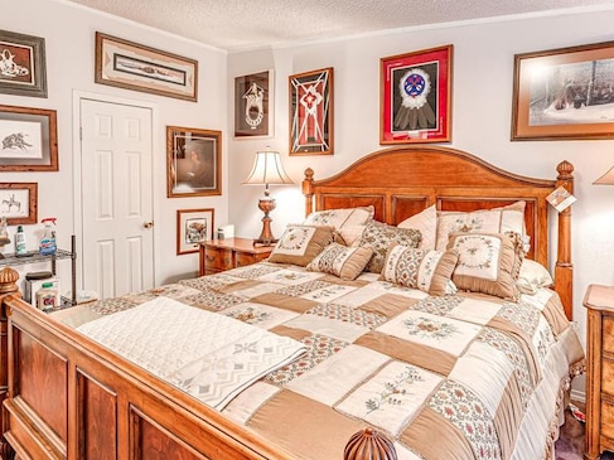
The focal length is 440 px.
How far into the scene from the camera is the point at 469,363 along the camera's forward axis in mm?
1462

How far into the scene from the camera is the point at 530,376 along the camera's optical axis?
168 centimetres

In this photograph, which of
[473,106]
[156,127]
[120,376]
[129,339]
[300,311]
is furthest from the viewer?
[156,127]

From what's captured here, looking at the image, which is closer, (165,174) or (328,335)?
(328,335)

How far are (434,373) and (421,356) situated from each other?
12 centimetres

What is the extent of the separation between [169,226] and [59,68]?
151 centimetres

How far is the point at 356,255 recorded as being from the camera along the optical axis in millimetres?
2708

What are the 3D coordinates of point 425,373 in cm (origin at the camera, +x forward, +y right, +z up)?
(137, 37, -44)

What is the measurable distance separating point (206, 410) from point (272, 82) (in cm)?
347

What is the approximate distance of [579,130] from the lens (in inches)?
105

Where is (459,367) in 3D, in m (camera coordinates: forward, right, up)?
(1.43, 0.49, -0.44)

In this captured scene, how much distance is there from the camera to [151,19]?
11.2ft

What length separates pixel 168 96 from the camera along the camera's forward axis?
386cm

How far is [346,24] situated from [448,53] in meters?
0.79

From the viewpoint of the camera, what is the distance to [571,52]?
2.65 meters

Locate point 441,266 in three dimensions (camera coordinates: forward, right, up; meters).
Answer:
(2.33, 0.71, -0.19)

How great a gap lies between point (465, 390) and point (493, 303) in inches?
36.5

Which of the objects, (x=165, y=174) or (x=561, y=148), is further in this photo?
(x=165, y=174)

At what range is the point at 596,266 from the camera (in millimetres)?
2665

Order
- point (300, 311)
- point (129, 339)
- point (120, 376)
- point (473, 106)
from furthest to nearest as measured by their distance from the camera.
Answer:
point (473, 106) → point (300, 311) → point (129, 339) → point (120, 376)

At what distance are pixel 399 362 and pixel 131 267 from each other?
2.93 m

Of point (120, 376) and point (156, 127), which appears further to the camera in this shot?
point (156, 127)

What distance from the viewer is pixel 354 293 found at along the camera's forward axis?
2.30 metres
